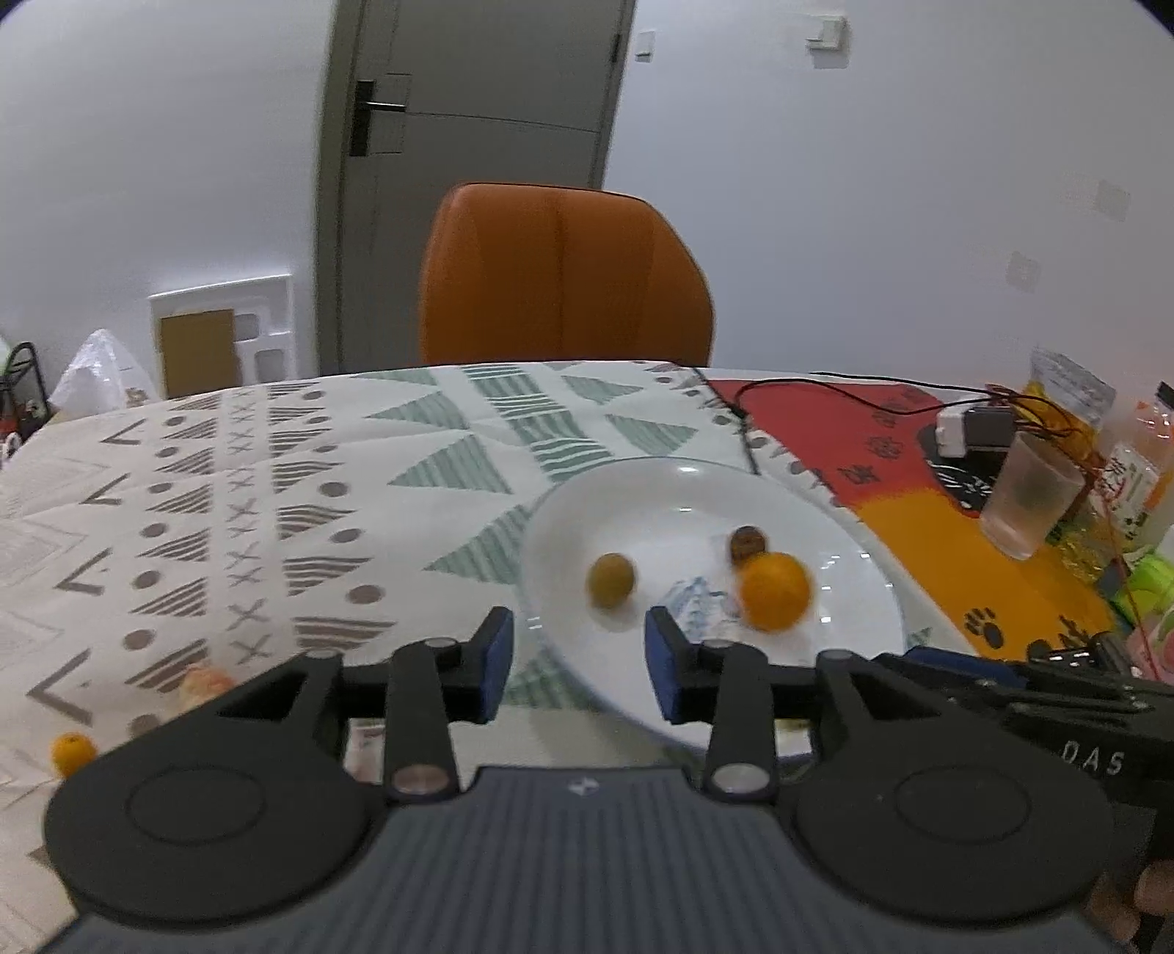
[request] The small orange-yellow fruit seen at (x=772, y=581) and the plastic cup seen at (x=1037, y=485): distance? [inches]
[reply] 12.7 inches
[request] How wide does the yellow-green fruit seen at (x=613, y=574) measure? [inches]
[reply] 0.9 inches
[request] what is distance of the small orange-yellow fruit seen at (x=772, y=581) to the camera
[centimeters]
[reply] 26.5 centimeters
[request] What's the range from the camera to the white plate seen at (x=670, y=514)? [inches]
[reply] 12.9 inches
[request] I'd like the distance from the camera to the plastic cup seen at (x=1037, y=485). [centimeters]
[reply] 35.9 centimeters
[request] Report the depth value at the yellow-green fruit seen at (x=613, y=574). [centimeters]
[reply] 26.9 centimeters
